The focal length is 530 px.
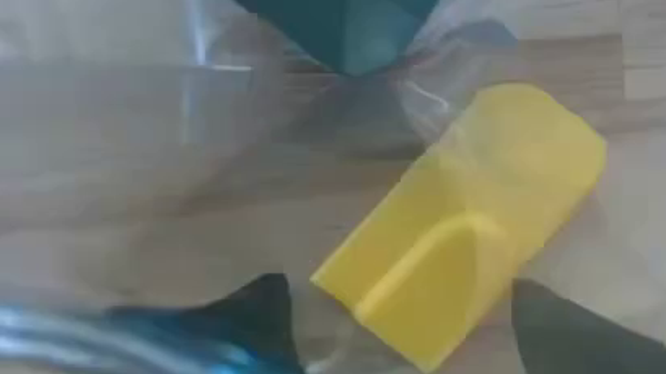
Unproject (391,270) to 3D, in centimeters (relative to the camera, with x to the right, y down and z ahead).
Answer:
(1.1, 1.6, 9.8)

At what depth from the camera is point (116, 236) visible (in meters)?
0.11

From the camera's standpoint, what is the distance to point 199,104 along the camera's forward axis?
10.4 cm

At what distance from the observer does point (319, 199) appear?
107 mm

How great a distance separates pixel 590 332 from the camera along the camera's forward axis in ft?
0.26

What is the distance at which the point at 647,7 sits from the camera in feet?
0.34

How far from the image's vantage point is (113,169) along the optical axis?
0.11 metres

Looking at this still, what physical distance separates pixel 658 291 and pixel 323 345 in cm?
7.4

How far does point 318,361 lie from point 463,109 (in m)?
0.06

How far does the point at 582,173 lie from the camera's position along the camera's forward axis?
0.336 feet

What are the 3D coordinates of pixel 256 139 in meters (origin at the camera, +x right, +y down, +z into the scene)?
(-0.015, -0.009, 0.105)

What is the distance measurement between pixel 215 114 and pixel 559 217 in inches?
2.74

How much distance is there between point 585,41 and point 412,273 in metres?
0.06

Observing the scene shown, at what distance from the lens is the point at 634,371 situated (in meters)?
0.07

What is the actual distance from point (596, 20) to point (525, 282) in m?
0.05

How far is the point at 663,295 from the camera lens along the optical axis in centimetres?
11.2

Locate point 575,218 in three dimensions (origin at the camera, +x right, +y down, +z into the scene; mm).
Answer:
(49, 6, 105)
